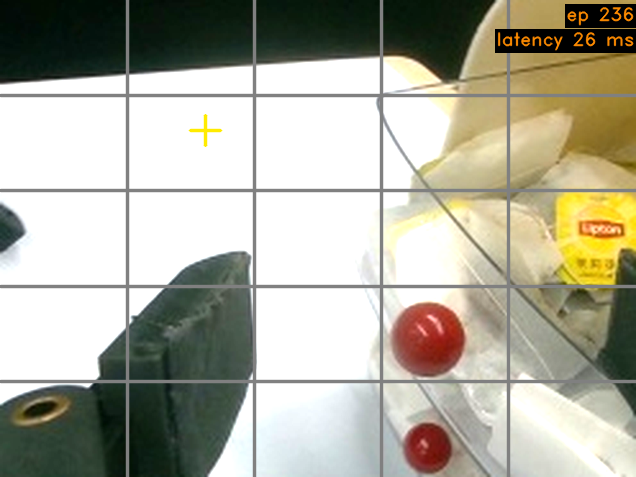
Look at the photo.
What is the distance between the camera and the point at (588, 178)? The point at (588, 178) sits about 19.1 centimetres away.
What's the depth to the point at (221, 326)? 8.3 centimetres or so.
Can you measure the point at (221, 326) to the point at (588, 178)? It's about 15.9 centimetres.
